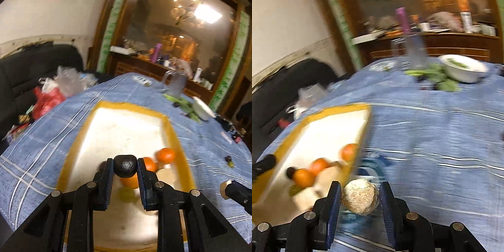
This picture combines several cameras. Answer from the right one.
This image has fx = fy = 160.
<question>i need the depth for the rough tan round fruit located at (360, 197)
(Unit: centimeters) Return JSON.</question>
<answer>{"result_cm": 11.8}</answer>
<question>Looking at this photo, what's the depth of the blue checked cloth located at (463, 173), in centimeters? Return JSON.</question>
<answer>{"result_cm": 18.5}</answer>
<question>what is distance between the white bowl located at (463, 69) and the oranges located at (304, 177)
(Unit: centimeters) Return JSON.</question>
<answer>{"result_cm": 45.1}</answer>
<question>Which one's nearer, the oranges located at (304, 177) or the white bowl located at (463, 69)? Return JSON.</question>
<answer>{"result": "oranges"}</answer>
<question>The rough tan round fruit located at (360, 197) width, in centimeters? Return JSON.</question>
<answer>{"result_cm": 3.1}</answer>
